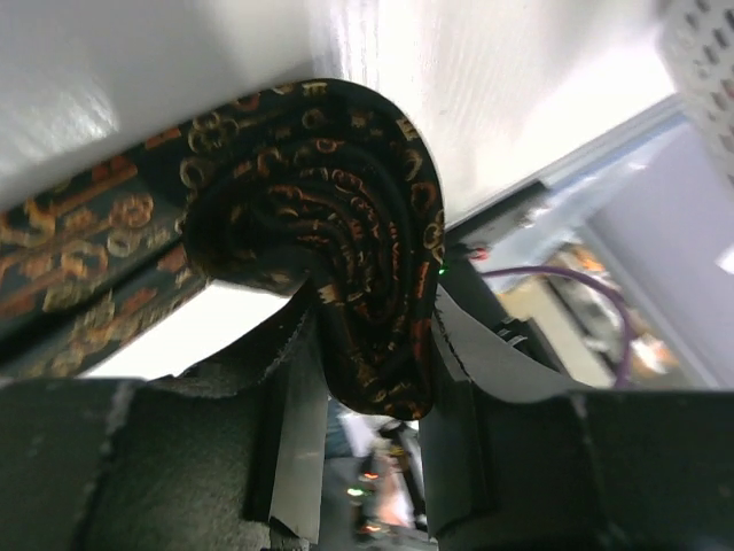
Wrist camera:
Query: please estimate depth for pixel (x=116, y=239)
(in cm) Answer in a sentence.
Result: That's 11.3 cm.
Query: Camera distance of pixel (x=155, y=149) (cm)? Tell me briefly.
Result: Roughly 10.1 cm.
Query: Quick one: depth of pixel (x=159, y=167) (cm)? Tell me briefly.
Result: Close to 10.4 cm.
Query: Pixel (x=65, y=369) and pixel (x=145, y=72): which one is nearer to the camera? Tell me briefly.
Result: Pixel (x=145, y=72), it seems.
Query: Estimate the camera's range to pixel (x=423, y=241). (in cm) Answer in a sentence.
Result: It's roughly 11.0 cm from the lens.
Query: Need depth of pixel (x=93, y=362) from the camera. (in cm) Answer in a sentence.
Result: The depth is 13.6 cm.
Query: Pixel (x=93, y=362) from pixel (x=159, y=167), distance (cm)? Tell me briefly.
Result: Close to 7.0 cm.
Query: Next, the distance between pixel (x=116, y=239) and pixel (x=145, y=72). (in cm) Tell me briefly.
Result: Around 4.6 cm, point to point.
